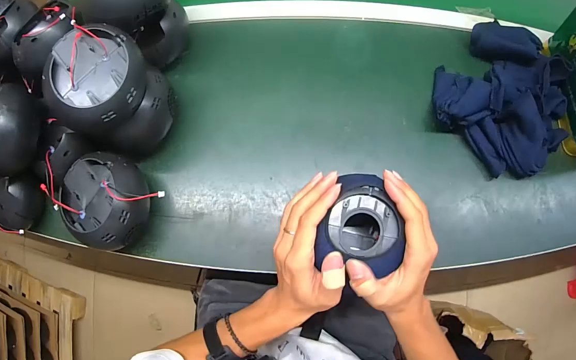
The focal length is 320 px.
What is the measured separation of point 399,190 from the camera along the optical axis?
313 mm

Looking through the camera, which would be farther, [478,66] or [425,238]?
[478,66]

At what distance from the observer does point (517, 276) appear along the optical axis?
4.027 ft

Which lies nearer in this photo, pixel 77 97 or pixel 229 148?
pixel 77 97

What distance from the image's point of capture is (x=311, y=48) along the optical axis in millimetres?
472

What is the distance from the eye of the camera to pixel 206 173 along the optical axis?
1.424 feet

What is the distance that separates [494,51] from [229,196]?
47.9cm

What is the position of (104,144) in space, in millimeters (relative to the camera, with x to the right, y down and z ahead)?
(-249, -42, 379)

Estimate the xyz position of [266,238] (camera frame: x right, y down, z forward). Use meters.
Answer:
(-0.028, 0.078, 0.413)

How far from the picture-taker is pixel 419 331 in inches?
12.69

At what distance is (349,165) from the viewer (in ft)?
1.394

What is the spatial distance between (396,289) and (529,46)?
17.48 inches

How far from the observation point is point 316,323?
50.0cm

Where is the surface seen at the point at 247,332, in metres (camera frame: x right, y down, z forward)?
(-0.047, 0.180, 0.343)

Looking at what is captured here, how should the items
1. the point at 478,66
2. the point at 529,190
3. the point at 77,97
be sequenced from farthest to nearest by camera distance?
1. the point at 478,66
2. the point at 529,190
3. the point at 77,97

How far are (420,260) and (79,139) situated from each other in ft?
1.436

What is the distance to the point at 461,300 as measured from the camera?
107.9cm

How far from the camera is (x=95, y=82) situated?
297 mm

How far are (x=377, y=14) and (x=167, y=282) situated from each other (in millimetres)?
1186

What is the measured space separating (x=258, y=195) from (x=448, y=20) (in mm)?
449

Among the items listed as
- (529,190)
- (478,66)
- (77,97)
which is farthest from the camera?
(478,66)

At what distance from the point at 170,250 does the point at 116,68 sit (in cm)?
25.0
